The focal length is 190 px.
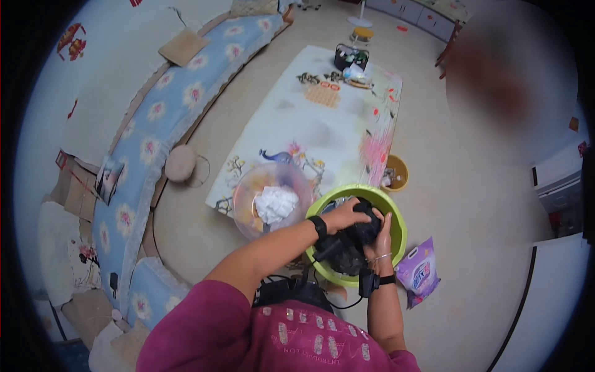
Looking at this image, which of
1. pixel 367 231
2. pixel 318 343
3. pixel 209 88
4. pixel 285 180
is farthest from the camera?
pixel 209 88

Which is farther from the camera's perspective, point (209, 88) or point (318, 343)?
point (209, 88)

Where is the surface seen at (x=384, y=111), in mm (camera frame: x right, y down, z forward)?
(488, -516, 1015)

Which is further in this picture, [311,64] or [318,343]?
[311,64]

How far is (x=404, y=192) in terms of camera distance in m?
1.162

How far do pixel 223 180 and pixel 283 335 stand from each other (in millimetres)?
866

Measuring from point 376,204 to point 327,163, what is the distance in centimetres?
32.8

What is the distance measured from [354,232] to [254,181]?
0.570 m

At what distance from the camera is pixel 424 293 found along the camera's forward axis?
3.444ft

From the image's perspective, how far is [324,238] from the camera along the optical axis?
0.398 m

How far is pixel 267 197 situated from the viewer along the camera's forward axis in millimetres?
844

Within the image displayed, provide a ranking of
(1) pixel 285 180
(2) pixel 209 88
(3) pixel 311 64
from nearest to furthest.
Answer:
(1) pixel 285 180, (3) pixel 311 64, (2) pixel 209 88

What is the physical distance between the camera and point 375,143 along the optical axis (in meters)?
0.961

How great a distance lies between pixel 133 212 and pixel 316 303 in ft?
4.494

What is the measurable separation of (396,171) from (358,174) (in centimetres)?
47.1

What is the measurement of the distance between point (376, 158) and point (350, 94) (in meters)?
0.450

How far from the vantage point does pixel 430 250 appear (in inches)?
43.55

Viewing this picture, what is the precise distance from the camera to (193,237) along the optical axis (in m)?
1.267

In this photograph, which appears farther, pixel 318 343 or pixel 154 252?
pixel 154 252

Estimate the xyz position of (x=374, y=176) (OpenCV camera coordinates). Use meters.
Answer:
(0.352, -0.095, 0.917)

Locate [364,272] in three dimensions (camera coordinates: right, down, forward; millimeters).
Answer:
(136, 175, 399)

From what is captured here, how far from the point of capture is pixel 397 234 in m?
0.688

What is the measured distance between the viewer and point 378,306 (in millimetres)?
367
